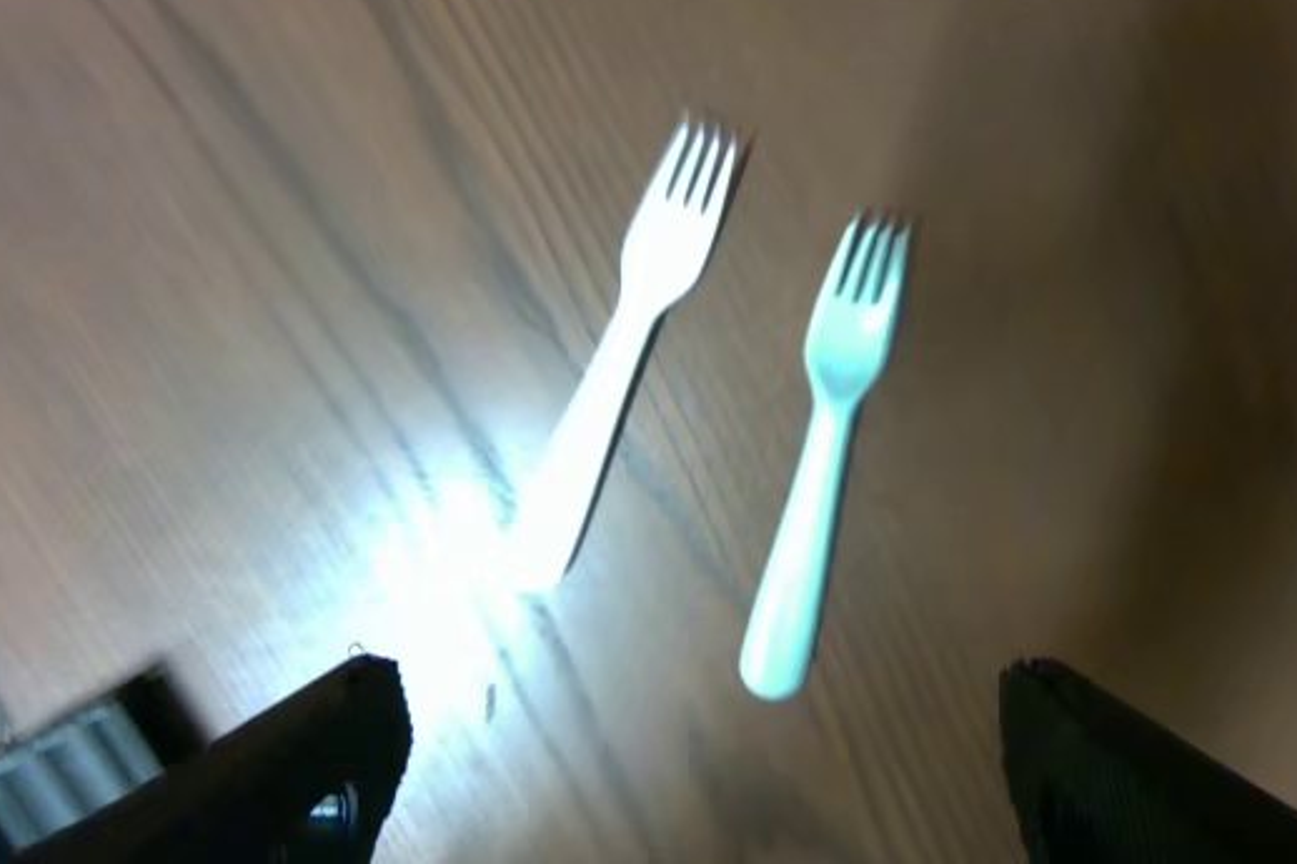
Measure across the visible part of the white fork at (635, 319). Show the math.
Actual span ≈ 16.9 cm
Edges: (521, 586), (717, 128)
Span in pixels = √((717 - 521)² + (586 - 128)²) = 498 px
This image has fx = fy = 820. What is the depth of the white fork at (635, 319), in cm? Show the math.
Depth = focal length · actual span / span in pixels = 820 · 16.9 / 498 = 27.8 cm
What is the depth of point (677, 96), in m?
0.266
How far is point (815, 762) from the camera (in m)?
0.289
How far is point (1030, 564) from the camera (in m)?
0.276
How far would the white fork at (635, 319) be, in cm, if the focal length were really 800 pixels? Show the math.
Depth = focal length · actual span / span in pixels = 800 · 16.9 / 498 = 27.1 cm
